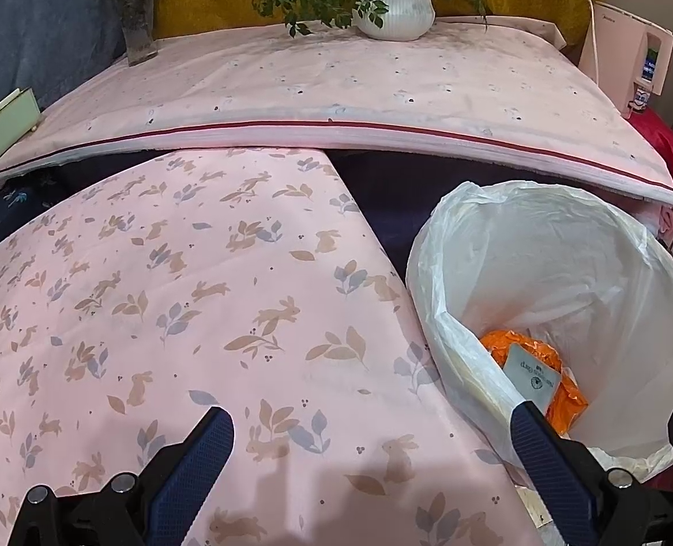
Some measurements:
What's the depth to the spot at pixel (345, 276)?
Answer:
Roughly 230 mm from the viewpoint.
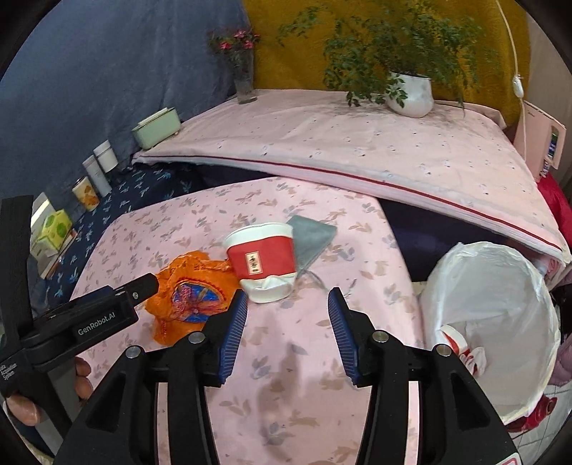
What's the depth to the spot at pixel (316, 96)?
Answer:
Roughly 784 mm from the viewpoint.
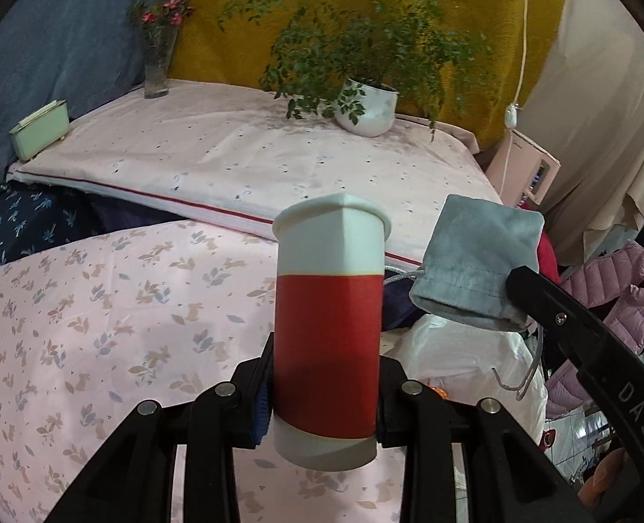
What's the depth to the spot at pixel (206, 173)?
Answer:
Roughly 365 mm from the viewpoint.
